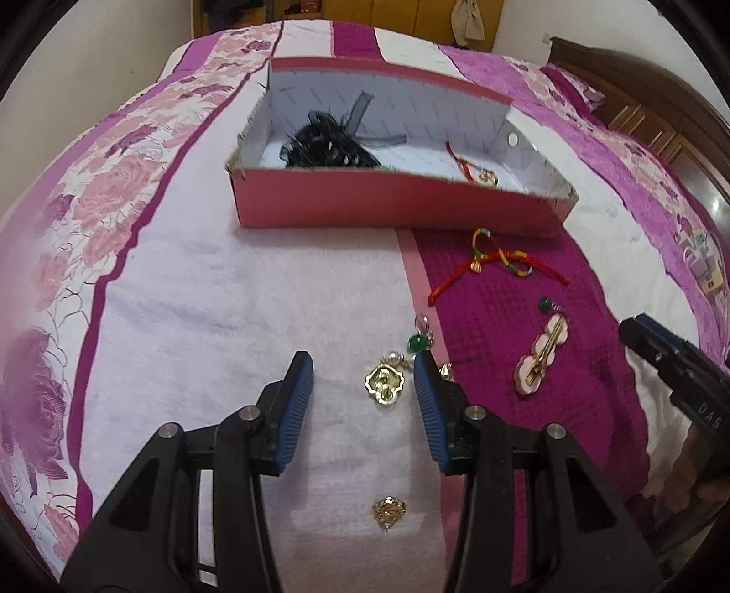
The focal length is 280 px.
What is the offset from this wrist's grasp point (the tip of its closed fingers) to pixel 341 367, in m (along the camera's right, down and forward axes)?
(-0.009, 0.001, -0.004)

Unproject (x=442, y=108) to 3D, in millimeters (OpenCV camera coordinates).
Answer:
(90, -200, 252)

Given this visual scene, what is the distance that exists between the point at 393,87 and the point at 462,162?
0.106 metres

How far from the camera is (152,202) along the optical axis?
0.178 m

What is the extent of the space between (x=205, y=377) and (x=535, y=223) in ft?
0.807

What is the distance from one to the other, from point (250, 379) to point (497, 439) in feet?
0.339

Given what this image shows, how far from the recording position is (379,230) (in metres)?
0.181

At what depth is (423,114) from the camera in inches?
10.20

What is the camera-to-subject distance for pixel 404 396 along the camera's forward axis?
0.123 meters

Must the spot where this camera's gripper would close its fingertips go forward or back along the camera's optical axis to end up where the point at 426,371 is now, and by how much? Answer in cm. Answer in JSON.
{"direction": "back", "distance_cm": 2.9}

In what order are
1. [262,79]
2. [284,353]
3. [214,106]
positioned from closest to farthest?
[284,353], [214,106], [262,79]

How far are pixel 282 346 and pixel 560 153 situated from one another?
0.518m

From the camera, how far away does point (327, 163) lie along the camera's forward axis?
17.2 centimetres

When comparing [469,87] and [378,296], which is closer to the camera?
[378,296]

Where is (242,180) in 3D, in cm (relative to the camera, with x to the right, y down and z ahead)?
(-6.6, -6.2, 13.9)

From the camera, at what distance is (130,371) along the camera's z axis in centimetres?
10.5

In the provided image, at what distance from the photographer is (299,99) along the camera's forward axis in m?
0.230

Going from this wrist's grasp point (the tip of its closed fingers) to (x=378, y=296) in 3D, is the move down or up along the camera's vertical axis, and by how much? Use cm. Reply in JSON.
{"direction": "up", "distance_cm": 3.2}

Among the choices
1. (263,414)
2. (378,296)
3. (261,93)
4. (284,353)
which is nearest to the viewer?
(263,414)

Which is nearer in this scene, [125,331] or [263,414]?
[263,414]

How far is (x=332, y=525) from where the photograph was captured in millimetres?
88

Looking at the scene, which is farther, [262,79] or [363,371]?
[262,79]

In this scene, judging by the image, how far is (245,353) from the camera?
0.405 feet

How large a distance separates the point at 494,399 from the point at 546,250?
0.146 m

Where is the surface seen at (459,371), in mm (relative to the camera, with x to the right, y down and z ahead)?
(50, 41, 131)

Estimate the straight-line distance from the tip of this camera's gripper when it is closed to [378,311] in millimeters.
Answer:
30

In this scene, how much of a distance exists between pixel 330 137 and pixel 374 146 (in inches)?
3.61
